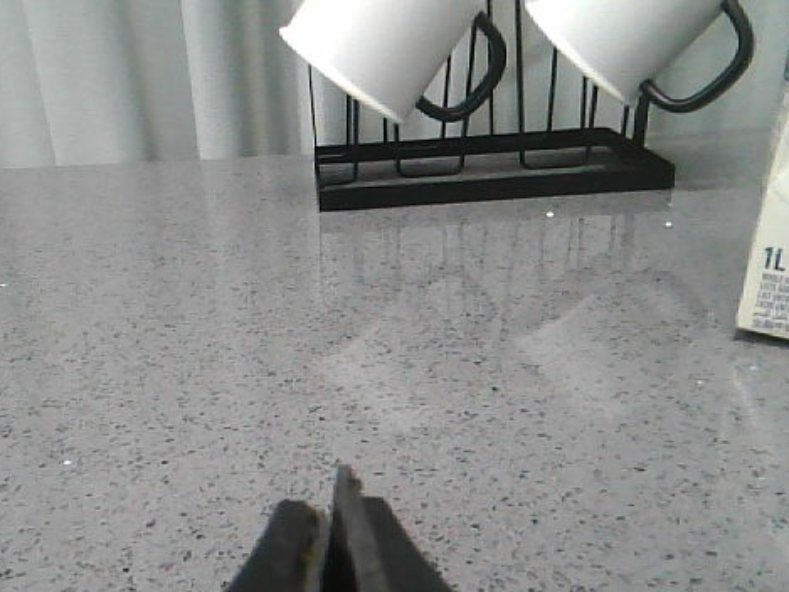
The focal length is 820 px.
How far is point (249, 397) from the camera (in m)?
0.31
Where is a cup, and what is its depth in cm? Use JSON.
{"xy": [621, 42], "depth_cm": 46.5}
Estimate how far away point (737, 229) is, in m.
0.46
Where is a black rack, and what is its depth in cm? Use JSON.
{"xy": [517, 160], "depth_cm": 62.4}
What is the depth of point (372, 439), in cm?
28.0
